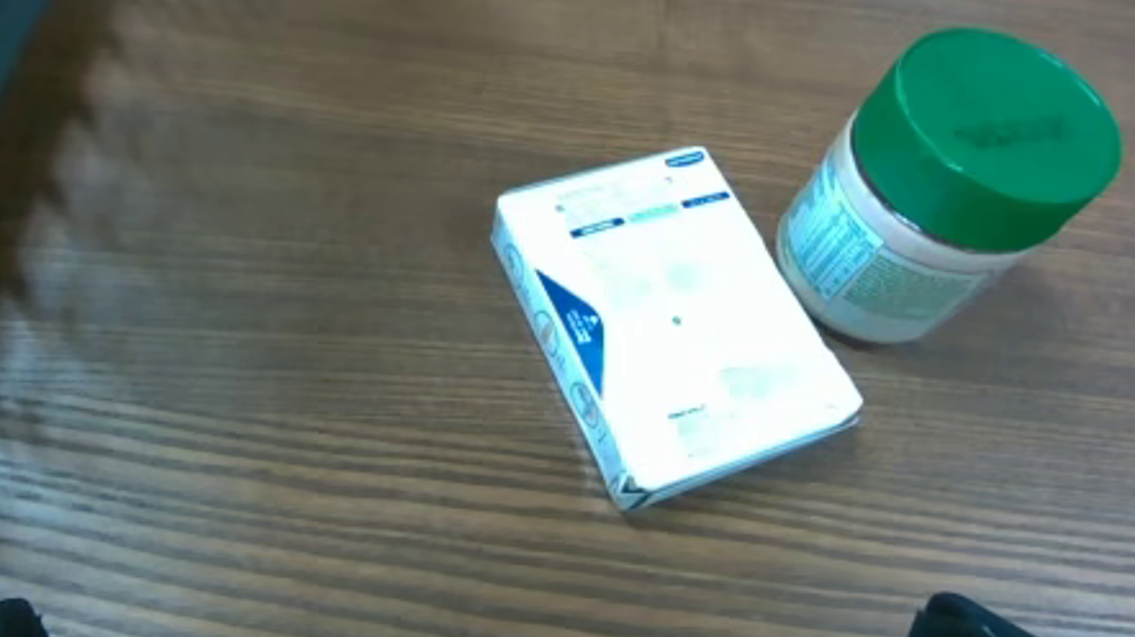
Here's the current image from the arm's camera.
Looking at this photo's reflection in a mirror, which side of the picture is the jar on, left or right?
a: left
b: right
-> a
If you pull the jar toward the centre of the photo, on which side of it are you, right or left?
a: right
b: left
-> b
